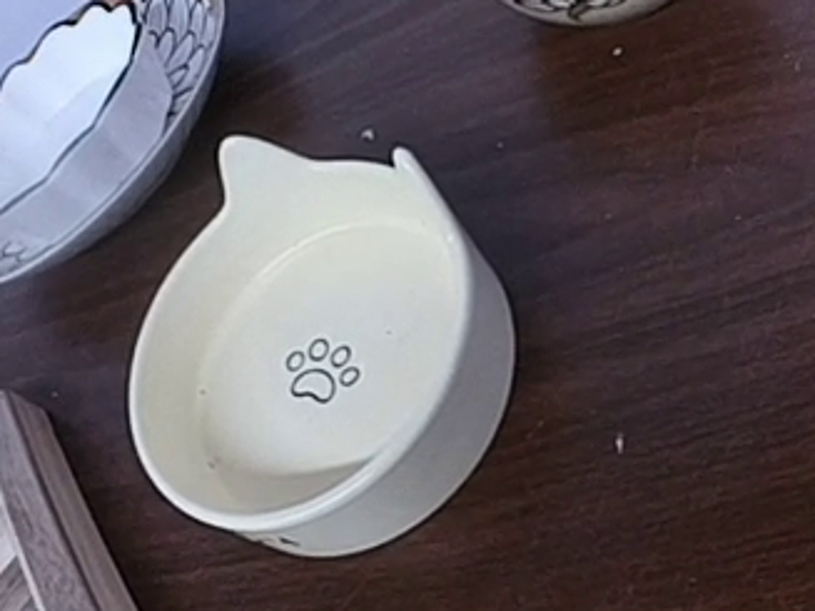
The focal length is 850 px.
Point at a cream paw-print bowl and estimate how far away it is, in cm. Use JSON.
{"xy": [317, 395], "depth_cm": 27.3}
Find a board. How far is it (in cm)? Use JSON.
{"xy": [51, 609], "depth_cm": 25.5}
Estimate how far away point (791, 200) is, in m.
0.25
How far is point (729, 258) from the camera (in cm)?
24.9
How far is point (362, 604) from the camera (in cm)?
24.0
